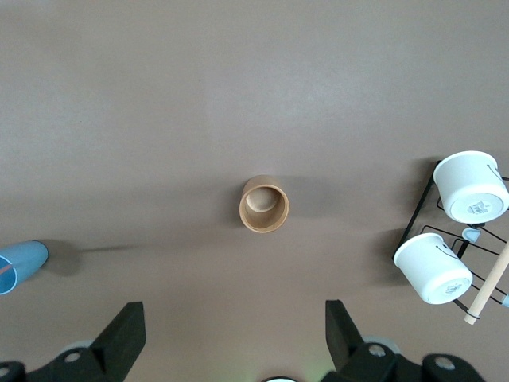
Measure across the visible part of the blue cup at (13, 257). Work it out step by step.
True size ≈ 6.9 cm
Edges: (6, 247), (28, 278)
Size in pixels = √((28 − 6)² + (278 − 247)²) = 38 px
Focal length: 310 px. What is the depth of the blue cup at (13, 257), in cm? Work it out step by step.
Depth = focal length × true size / size in pixels = 310 × 6.9 / 38 = 56.3 cm
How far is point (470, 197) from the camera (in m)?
0.48
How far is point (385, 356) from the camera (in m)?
0.10
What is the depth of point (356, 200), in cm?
62.5
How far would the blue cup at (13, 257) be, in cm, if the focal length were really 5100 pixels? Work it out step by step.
Depth = focal length × true size / size in pixels = 5100 × 6.9 / 38 = 926.1 cm
